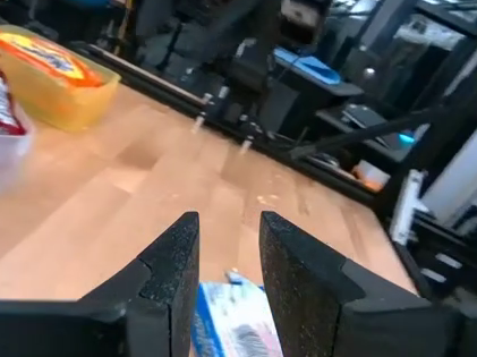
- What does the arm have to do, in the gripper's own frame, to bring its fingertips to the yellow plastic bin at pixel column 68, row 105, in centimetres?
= left by 17.2, down by 3.8, forward by 36.7
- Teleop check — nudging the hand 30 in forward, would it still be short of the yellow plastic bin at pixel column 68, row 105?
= Nope.
